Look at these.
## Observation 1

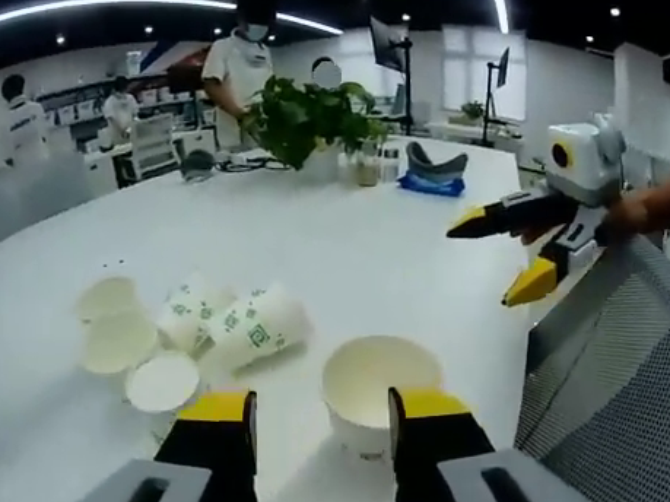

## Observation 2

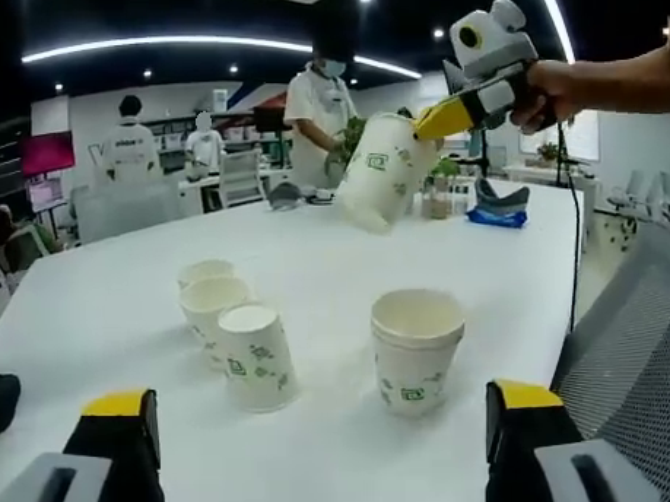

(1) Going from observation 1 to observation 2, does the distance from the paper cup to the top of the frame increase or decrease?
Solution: decrease
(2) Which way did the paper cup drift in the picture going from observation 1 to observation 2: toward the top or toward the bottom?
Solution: toward the top
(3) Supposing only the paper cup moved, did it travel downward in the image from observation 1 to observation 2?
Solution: no
